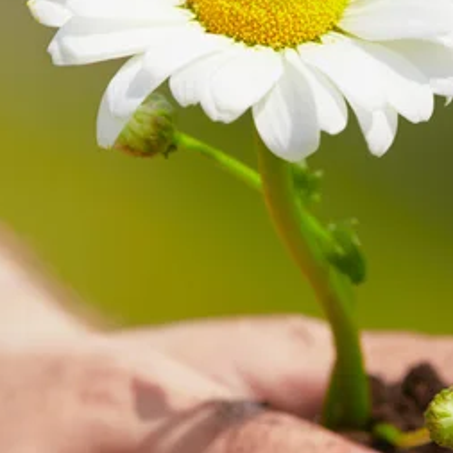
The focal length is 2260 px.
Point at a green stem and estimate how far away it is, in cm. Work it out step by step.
Position in the image: (326, 287)
Edges: (258, 136), (366, 427)
Size in the image = sqrt((366 - 258)**2 + (427 - 136)**2) = 310 px
True size ~ 6.5 cm
Distance = focal length * true size / size in the image = 2260 * 6.5 / 310 = 47.4 cm
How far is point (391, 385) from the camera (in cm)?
53.6
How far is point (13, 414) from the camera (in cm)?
49.7
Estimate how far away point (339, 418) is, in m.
0.507
